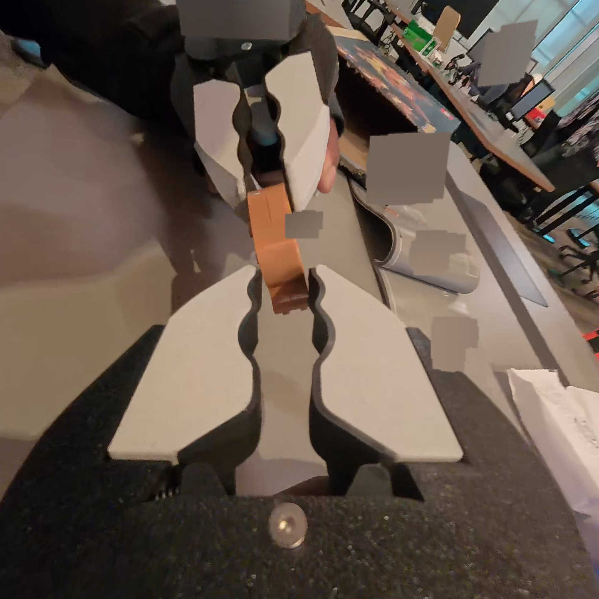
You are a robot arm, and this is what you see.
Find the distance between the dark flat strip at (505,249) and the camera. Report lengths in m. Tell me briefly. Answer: In this image, the depth of the dark flat strip at (505,249) is roughly 0.601 metres.
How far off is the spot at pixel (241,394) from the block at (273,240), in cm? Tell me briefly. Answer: From the block at (273,240) to the spot at pixel (241,394) it is 7.2 centimetres.
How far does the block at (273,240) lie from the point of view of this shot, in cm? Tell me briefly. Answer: The distance between the lens and the block at (273,240) is 13.1 centimetres.
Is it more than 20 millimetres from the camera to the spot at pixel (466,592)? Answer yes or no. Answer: Yes.
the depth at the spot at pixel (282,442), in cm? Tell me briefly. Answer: From where the picture was taken, the spot at pixel (282,442) is about 19.2 centimetres away.
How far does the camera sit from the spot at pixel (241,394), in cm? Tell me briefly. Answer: The range from the camera to the spot at pixel (241,394) is 7.4 centimetres.
